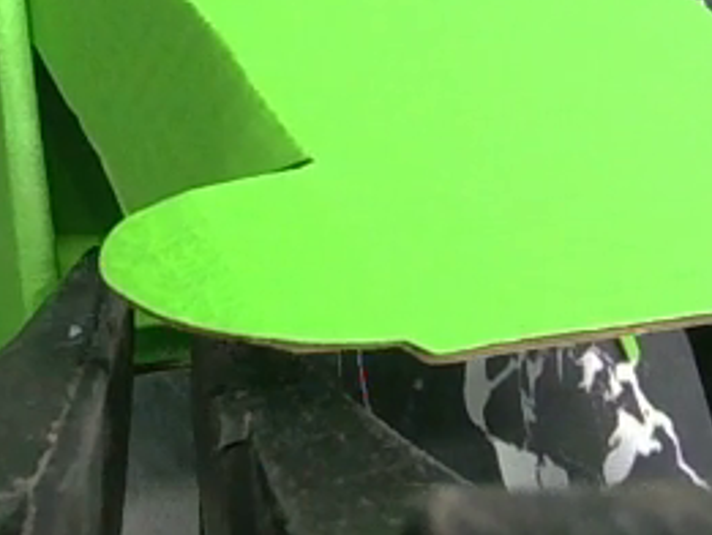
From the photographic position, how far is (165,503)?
0.17 meters

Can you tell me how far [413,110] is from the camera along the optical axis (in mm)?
136

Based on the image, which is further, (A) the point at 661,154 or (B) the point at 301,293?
(A) the point at 661,154

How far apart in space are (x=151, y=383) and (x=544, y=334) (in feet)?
0.26

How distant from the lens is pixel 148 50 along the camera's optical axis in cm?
13.8

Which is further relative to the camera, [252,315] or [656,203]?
[656,203]

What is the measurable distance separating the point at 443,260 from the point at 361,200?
0.01 meters

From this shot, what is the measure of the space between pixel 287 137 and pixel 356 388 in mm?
88

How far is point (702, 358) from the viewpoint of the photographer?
0.21 meters

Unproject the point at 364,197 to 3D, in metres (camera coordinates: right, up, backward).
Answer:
(0.000, 0.007, -0.119)

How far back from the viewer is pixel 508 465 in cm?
22.4

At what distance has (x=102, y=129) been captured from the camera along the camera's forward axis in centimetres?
14.4

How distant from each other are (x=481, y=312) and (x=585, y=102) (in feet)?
0.18

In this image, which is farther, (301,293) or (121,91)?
(121,91)

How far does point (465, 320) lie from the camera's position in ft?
0.36

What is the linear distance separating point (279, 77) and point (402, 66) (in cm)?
1.9

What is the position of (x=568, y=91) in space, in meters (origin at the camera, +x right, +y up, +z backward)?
(0.027, 0.023, -0.158)

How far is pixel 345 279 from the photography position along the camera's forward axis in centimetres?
10.9

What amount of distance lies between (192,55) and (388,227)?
3.4 centimetres

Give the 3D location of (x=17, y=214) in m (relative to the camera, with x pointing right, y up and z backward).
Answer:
(-0.043, 0.007, -0.145)

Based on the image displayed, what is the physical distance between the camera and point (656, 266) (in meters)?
0.13
